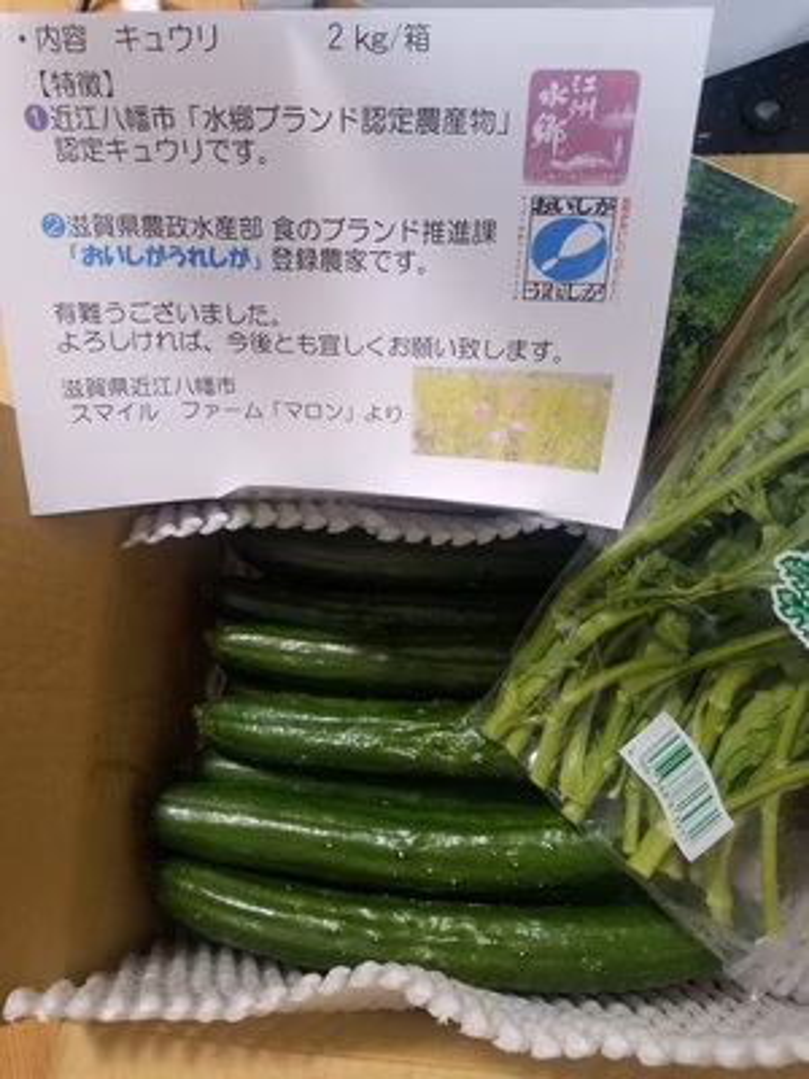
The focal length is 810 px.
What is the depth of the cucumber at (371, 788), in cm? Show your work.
Edges: (200, 764), (544, 805)
Physical size ≈ 14.4 cm
Size in pixels = √((544 − 200)² + (805 − 764)²) = 346 px
Distance = focal length × physical size ÷ size in pixels = 810 × 14.4 ÷ 346 = 33.7 cm
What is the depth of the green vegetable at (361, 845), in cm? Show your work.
Edges: (153, 821), (613, 863)
Physical size ≈ 17.2 cm
Size in pixels = √((613 − 153)² + (863 − 821)²) = 462 px
Distance = focal length × physical size ÷ size in pixels = 810 × 17.2 ÷ 462 = 30.2 cm
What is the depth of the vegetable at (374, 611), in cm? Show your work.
Edges: (216, 599), (525, 620)
Physical size ≈ 13.9 cm
Size in pixels = √((525 − 216)² + (620 − 599)²) = 310 px
Distance = focal length × physical size ÷ size in pixels = 810 × 13.9 ÷ 310 = 36.3 cm
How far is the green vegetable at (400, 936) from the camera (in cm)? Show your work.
Edges: (162, 907), (715, 961)
Physical size ≈ 20.3 cm
Size in pixels = √((715 − 162)² + (961 − 907)²) = 556 px
Distance = focal length × physical size ÷ size in pixels = 810 × 20.3 ÷ 556 = 29.6 cm
